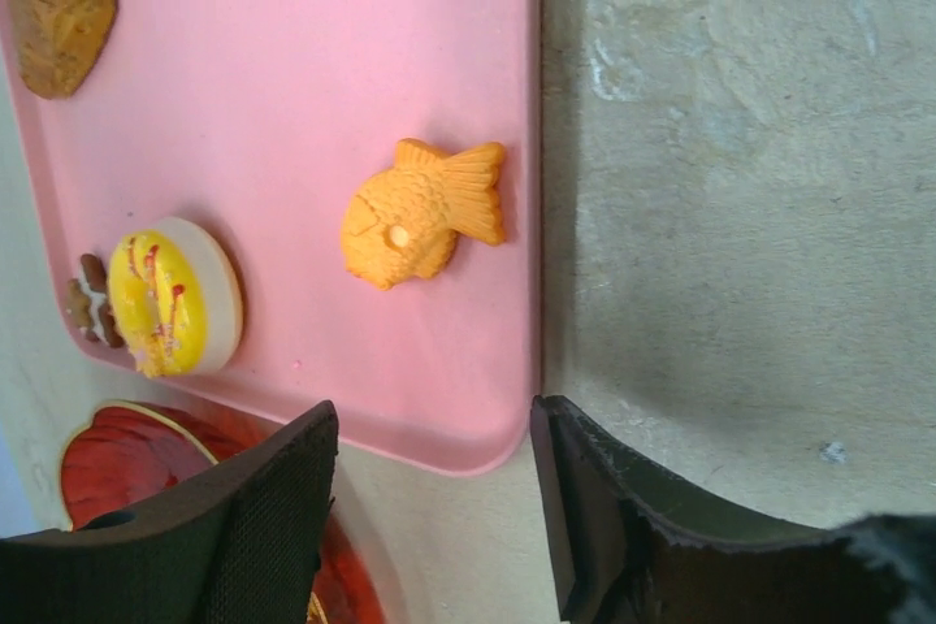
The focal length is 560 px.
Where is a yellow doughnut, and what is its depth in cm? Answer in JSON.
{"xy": [176, 299], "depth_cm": 21.5}
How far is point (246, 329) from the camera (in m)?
0.243
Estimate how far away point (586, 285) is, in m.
0.156
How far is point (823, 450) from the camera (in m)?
0.133
